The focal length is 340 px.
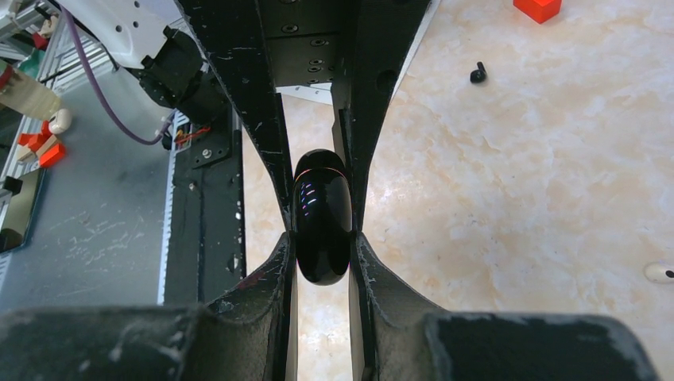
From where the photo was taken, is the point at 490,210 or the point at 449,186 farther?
the point at 449,186

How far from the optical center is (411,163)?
39.3 centimetres

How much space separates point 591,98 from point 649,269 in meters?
0.17

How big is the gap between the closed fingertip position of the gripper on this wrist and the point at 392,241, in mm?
226

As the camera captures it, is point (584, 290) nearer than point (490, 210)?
Yes

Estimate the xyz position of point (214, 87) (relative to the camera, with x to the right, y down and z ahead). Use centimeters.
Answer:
(-18.5, -15.9, 51.7)

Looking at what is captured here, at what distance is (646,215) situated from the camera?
0.954 feet

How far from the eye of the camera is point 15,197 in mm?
656

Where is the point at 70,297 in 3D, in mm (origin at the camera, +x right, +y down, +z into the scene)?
(-394, 154, 501)

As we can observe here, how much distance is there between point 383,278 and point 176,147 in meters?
0.54

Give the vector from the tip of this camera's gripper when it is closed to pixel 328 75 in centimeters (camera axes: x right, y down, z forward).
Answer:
(0.0, -7.7, 1.6)

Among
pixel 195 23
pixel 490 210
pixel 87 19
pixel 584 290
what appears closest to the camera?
pixel 195 23

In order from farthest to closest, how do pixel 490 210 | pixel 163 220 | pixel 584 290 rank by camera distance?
pixel 163 220
pixel 490 210
pixel 584 290

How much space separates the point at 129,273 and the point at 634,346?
0.56m

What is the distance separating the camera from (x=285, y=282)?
0.294ft

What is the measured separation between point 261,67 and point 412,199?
0.29 m

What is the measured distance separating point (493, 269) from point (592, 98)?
0.674 feet

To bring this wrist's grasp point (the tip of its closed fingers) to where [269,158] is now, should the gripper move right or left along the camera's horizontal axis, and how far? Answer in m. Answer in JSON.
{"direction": "left", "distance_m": 0.023}

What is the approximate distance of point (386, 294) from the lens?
8.2cm

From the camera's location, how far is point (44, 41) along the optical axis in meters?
1.25

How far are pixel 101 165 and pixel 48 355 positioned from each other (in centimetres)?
70.4

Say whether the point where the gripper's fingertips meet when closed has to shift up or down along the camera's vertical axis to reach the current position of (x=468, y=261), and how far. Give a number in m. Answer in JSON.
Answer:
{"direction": "down", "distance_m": 0.045}

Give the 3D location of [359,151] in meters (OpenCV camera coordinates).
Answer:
(0.009, -0.017, 0.140)

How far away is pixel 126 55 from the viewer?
39.9cm

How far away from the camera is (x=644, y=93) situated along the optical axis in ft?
1.08

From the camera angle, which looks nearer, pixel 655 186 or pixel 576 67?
pixel 655 186

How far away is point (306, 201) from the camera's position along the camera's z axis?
12.5cm
